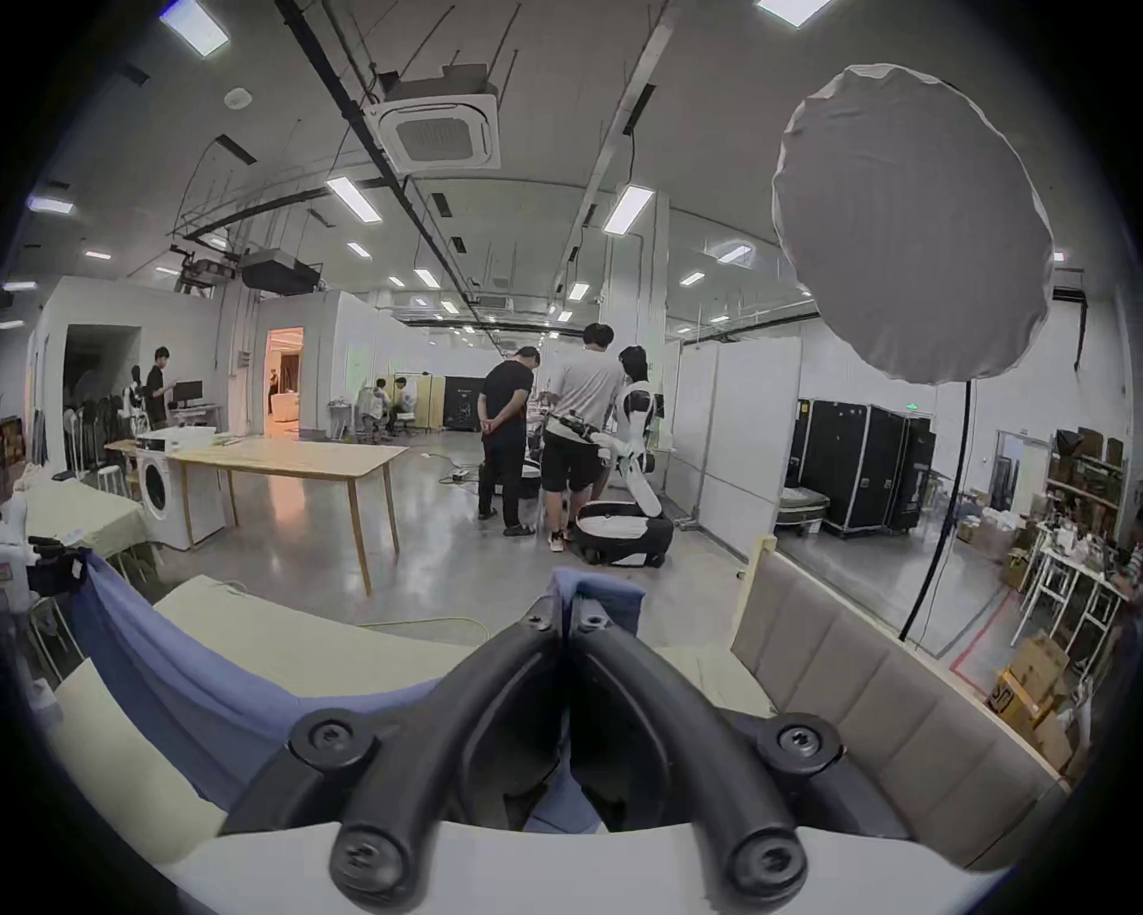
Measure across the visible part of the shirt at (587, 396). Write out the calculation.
Real size ≈ 41.9 cm
Endpoints: (553, 378), (608, 407)
Size in pixels = √((608 − 553)² + (407 − 378)²) = 62 px
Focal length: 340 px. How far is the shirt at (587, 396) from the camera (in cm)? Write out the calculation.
Depth = focal length × real size / size in pixels = 340 × 41.9 / 62 = 229.8 cm
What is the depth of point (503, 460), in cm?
261.3
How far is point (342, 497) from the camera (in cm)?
310.9
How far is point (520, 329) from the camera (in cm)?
755.9
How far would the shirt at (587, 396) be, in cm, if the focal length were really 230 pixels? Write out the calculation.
Depth = focal length × real size / size in pixels = 230 × 41.9 / 62 = 155.4 cm
